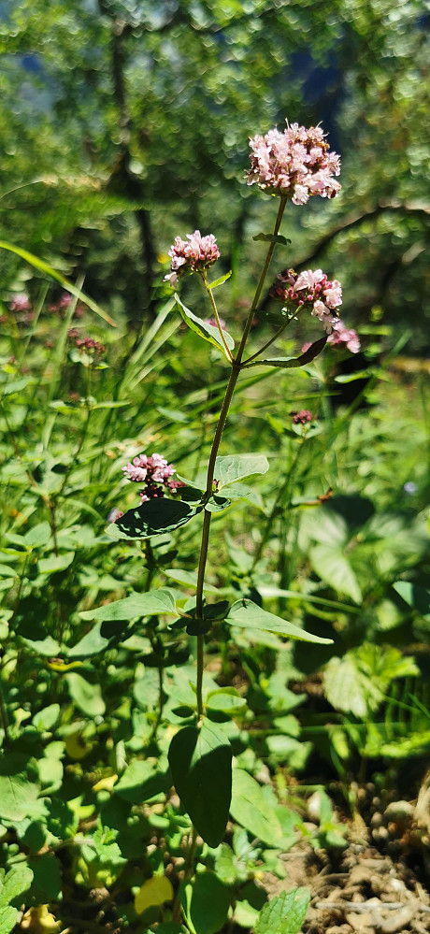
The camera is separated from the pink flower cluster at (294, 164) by 18.9 cm.
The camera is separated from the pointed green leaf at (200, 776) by 19.2 cm.
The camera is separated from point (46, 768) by 23.6 cm.
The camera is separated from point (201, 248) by 20.5 cm.
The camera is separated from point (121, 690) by 27.4 cm.
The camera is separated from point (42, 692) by 27.1 cm.
